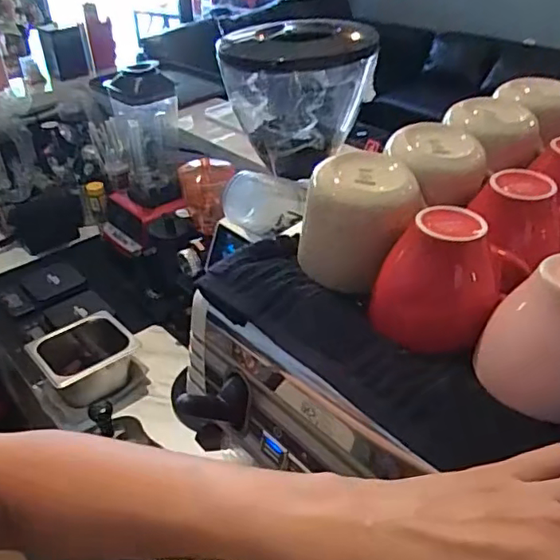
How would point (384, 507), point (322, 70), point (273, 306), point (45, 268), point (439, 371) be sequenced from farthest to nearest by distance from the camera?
point (45, 268) → point (322, 70) → point (273, 306) → point (439, 371) → point (384, 507)

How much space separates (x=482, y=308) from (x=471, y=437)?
0.105 m

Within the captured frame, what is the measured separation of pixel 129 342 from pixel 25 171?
0.760m

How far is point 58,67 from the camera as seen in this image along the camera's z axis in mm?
1720

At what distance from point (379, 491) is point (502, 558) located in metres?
0.060

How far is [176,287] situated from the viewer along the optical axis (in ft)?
3.837

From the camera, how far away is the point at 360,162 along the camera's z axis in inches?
17.39

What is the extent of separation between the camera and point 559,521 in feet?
0.812

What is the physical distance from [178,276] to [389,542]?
0.948 m

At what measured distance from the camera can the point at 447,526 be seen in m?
0.249

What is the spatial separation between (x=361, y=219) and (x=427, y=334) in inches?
3.86

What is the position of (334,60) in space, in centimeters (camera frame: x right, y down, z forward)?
(6.7, -27.1, 72.6)

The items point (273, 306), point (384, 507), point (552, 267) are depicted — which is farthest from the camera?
point (273, 306)

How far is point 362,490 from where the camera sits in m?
0.275

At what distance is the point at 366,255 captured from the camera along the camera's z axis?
1.413ft

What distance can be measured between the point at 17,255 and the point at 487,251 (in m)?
1.338

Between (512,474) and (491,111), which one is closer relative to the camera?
(512,474)

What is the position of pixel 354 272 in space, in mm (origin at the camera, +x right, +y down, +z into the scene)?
(58, -5, 446)

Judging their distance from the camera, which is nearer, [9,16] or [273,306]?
[273,306]

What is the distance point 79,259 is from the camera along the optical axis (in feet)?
4.695

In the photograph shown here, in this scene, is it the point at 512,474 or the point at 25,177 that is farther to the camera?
the point at 25,177

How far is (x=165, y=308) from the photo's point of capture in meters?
1.208

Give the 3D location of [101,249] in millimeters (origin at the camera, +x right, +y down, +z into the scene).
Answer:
(-467, -77, 1439)
